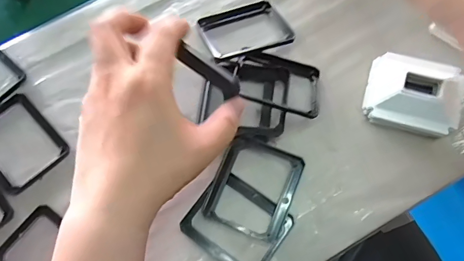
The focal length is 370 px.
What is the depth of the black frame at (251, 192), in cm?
32.5
